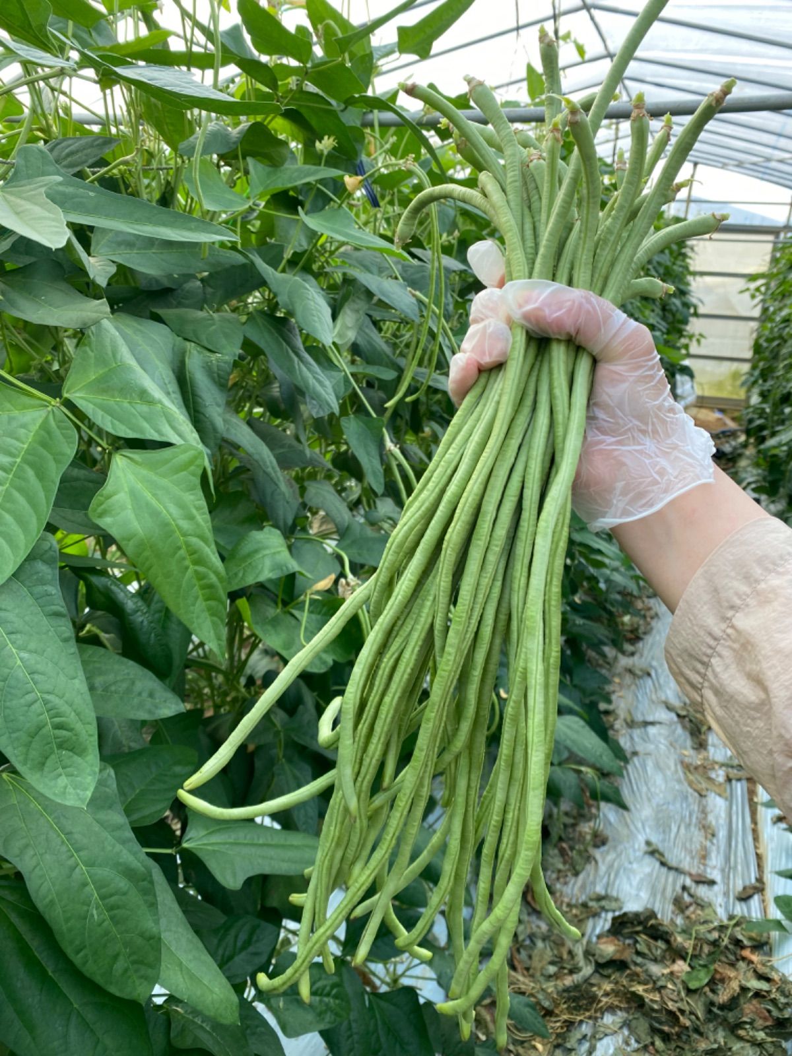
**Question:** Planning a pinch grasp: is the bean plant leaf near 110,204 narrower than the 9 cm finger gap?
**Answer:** yes

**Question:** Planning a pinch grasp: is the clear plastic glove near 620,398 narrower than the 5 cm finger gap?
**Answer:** no

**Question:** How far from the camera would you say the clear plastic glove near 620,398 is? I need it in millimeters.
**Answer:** Maybe 681 mm.

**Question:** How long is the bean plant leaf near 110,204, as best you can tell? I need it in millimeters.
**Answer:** 110 mm end to end.

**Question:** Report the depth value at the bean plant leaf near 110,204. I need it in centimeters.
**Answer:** 60.5 cm.

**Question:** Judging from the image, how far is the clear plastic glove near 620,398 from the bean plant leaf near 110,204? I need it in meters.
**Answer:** Just about 0.281 m.

